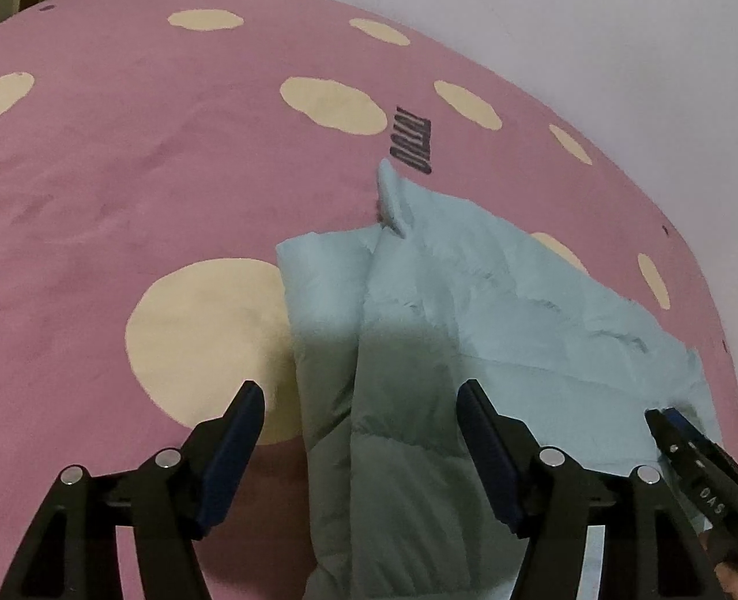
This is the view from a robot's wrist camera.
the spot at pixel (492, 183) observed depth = 13 in
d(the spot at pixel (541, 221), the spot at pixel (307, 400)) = 12 in
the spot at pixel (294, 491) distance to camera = 5 in
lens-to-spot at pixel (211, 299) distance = 6 in
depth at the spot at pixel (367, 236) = 7 in
